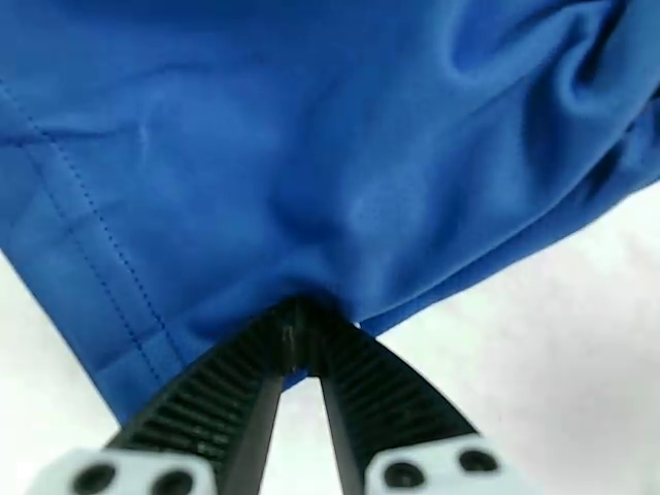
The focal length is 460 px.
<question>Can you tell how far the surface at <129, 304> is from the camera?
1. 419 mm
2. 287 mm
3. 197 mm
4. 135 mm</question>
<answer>4</answer>
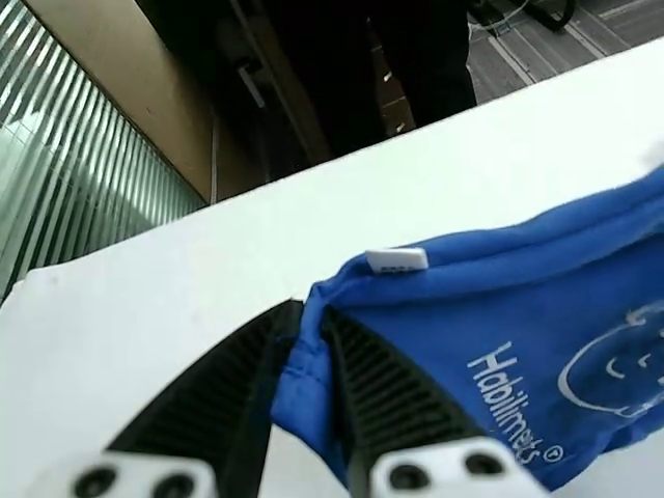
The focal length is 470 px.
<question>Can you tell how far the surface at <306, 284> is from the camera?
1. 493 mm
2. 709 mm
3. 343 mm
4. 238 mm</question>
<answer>1</answer>
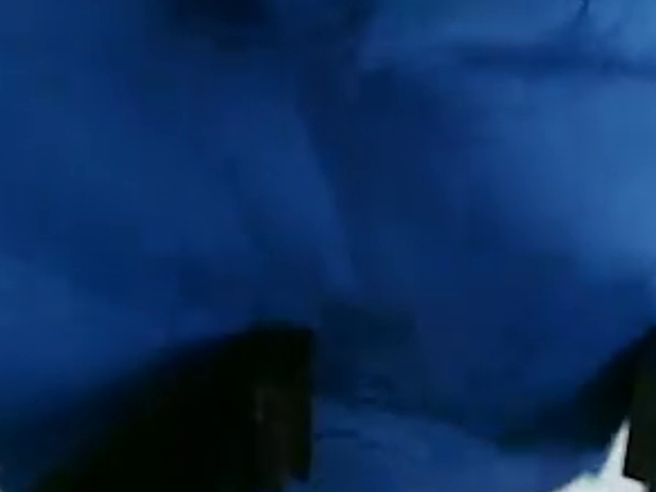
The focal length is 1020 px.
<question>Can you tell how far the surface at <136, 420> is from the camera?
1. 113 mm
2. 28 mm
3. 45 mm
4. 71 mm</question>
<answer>1</answer>
